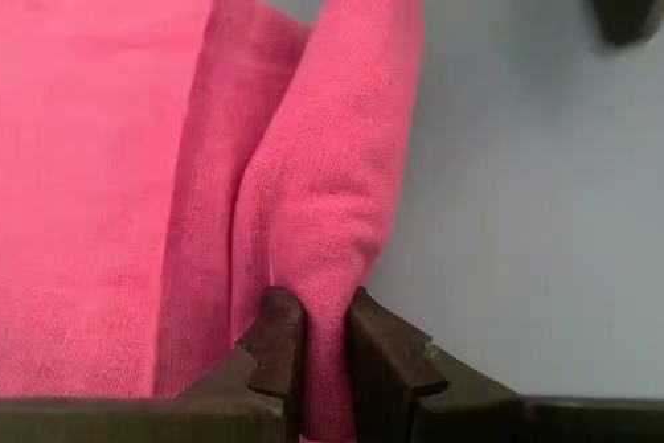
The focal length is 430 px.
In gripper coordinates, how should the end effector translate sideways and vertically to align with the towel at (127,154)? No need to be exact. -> 60 mm to the left and 35 mm up
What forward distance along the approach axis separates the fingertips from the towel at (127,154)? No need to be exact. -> around 45 mm
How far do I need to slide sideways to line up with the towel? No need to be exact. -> 60 mm to the left
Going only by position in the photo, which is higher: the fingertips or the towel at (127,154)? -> the towel at (127,154)
